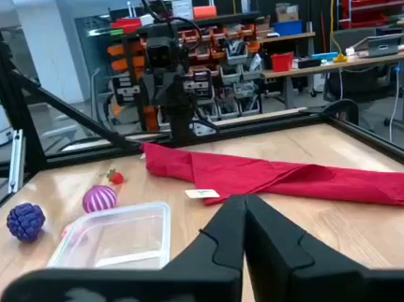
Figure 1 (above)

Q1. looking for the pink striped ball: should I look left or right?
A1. Left.

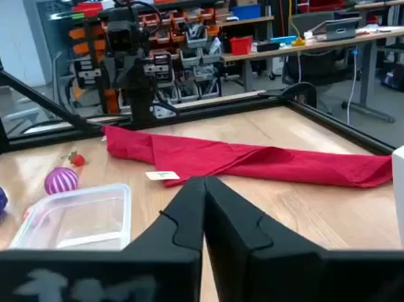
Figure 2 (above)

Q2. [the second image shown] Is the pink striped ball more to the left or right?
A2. Left.

